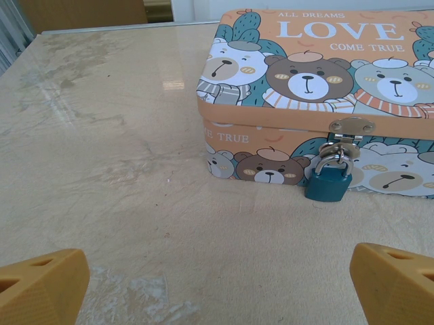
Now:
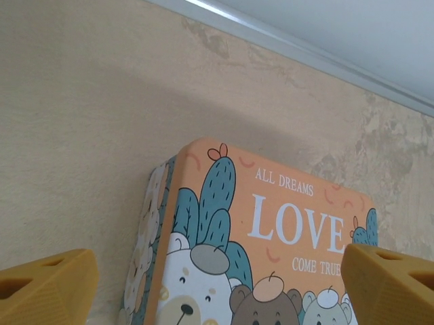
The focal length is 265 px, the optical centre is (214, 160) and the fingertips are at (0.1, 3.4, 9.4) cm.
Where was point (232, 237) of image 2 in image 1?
[262, 37]
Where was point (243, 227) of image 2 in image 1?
[271, 33]
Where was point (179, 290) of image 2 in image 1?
[220, 55]
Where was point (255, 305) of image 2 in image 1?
[291, 63]
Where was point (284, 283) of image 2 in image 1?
[323, 55]
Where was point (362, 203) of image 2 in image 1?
[423, 15]
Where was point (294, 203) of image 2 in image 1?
[323, 21]
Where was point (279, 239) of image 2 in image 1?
[309, 36]
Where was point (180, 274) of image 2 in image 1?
[220, 50]
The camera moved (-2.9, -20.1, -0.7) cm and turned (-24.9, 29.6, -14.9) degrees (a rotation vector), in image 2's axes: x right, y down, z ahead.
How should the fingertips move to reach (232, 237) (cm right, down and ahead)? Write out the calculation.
In image 1: (262, 37)
Lens distortion: small
Without the rotation = (262, 37) rotated by (24.9, -29.6, 14.9) degrees = (175, -150)
Parallax in y = -150 - 237 = -387 px
Pixels from centre = -150 - 160 = -310 px
Depth = (focal length * move down - pixels from centre * move ahead) / parallax = (265 * (-20.1) - (-310) * (-0.7)) / (-387) = (-5326.5 - 217) / (-387) = -5543.5 / (-387) = 14.3 cm
Right of the camera = (x - centre x) * depth / focal length = (232 - 214) * 14.3 / 265 = 1.0 cm
Down from the camera = (y - centre y) * depth / focal length = (237 - 160) * 14.3 / 265 = 4.2 cm
Offset = (right, down, depth) - fingertips = (1.0, 4.2, 14.3) - (0.1, 3.4, 9.4) = (0.9, 0.8, 4.9) cm
Between the fingers? no
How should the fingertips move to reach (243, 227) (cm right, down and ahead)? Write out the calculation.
In image 1: (271, 33)
Lens distortion: small
Without the rotation = (271, 33) rotated by (24.9, -29.6, 14.9) degrees = (188, -148)
Parallax in y = -148 - 227 = -375 px
Pixels from centre = -148 - 160 = -308 px
Depth = (focal length * move down - pixels from centre * move ahead) / parallax = (265 * (-20.1) - (-308) * (-0.7)) / (-375) = (-5326.5 - 215.6) / (-375) = -5542.1 / (-375) = 14.8 cm
Right of the camera = (x - centre x) * depth / focal length = (243 - 214) * 14.8 / 265 = 1.6 cm
Down from the camera = (y - centre y) * depth / focal length = (227 - 160) * 14.8 / 265 = 3.7 cm
Offset = (right, down, depth) - fingertips = (1.6, 3.7, 14.8) - (0.1, 3.4, 9.4) = (1.5, 0.3, 5.4) cm
Between the fingers? no
